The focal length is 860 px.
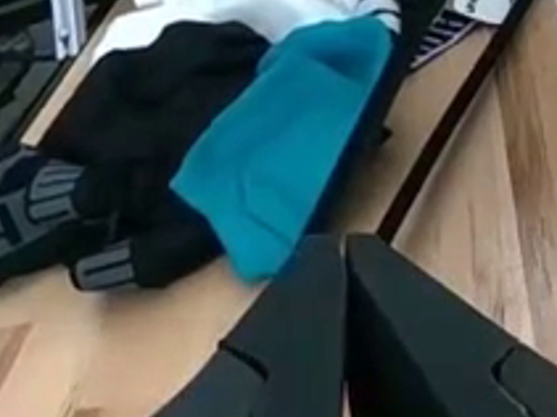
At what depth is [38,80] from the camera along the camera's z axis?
0.667m

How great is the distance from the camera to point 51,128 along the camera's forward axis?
435mm

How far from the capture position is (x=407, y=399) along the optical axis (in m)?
0.074

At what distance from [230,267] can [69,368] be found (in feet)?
0.266

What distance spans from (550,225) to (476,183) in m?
0.045

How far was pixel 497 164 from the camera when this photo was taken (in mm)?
373

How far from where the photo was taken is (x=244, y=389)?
0.067 metres

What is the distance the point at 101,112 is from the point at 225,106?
2.51 inches

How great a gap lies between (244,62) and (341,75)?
7.0 cm

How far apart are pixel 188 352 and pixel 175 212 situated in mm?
69

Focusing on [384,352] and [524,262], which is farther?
[524,262]

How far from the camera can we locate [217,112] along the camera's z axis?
1.356 ft

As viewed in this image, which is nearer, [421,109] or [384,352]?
[384,352]

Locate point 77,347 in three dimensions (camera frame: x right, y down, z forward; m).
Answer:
(-0.088, 0.060, 0.381)

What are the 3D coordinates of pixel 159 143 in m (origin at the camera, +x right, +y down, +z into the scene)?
(-0.056, -0.031, 0.404)

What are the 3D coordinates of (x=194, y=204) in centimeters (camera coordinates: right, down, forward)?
(-3.7, -0.2, 38.1)

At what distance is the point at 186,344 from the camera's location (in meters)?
0.357

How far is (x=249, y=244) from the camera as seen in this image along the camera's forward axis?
37.2 cm

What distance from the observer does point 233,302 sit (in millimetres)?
367

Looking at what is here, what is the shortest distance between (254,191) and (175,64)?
3.99 inches
